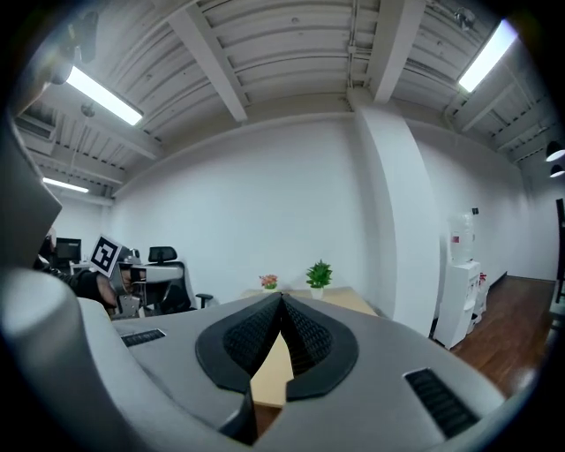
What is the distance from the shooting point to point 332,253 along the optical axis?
234.4cm

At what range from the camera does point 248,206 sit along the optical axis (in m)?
2.74

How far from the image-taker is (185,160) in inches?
125.23

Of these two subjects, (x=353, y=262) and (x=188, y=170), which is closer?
(x=353, y=262)

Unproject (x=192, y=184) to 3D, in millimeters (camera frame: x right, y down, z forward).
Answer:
(-2294, -1097, 3060)

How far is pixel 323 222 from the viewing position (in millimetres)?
2426

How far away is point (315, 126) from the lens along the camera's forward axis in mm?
2600

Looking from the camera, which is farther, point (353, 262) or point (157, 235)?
point (157, 235)

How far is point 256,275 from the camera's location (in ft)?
8.65

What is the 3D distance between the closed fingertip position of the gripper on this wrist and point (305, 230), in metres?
2.44

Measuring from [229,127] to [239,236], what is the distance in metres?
2.76

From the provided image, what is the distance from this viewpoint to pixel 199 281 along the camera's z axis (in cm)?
283.8

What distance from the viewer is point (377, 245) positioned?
7.157 ft

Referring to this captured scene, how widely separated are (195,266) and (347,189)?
3819 millimetres

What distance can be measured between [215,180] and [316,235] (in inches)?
102.27

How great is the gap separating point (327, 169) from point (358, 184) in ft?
2.23

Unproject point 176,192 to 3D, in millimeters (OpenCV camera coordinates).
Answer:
(-2907, -952, 3151)

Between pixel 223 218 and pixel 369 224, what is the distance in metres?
3.00

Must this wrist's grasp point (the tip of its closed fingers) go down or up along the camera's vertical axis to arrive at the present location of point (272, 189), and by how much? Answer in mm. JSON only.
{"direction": "up", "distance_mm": 801}

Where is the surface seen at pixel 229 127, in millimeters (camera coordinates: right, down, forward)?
(-1251, -2500, 2826)

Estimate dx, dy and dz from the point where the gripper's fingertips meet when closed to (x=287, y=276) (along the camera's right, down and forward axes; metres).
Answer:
(0.166, 0.948, 2.397)

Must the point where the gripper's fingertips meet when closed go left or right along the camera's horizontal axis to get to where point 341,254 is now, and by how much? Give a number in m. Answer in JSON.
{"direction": "right", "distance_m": 1.159}

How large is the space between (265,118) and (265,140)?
56.9 cm

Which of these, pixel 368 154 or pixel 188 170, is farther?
pixel 188 170

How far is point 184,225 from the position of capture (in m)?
3.02
